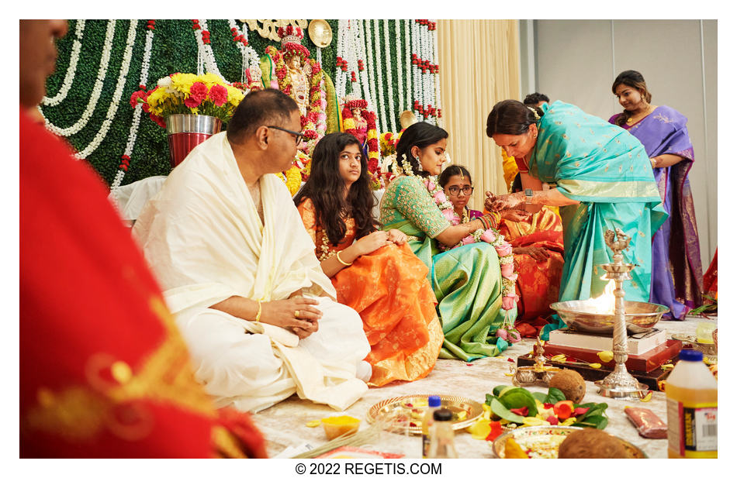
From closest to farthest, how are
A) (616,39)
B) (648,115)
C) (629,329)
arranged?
(629,329), (648,115), (616,39)

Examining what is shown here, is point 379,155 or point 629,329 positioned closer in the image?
point 629,329

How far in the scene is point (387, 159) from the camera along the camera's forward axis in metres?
4.30

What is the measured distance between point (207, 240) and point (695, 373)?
5.57 ft

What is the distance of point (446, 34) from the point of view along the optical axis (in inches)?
239

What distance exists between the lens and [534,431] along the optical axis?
162 cm

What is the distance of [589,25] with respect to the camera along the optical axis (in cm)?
703

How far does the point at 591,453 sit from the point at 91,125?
335 cm

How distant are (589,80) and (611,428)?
633 cm

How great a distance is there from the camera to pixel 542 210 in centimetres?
439

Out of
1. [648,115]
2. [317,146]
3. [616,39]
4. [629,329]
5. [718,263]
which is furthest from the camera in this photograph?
[616,39]

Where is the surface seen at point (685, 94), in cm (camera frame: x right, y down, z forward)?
(383, -175, 622)

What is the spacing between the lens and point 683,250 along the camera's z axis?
177 inches

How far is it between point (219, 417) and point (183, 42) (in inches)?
139

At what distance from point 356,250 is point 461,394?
94 cm

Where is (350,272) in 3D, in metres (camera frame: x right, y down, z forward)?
(-0.10, 0.18, 2.81)

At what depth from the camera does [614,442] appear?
130cm

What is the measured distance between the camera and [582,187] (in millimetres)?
3406

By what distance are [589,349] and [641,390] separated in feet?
1.12

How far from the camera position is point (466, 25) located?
6.39m

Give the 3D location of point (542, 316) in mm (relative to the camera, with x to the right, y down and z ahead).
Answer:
(1335, 595, 3939)

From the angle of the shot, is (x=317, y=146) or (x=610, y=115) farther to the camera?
(x=610, y=115)

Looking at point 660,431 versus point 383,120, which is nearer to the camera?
point 660,431
